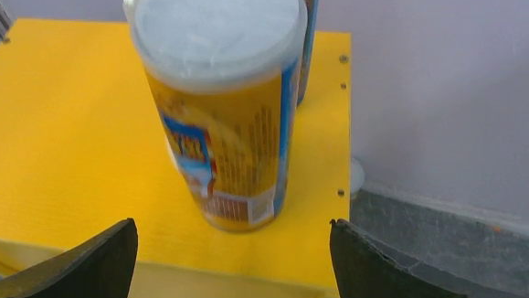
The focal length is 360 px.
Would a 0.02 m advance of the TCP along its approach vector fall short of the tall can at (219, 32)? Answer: yes
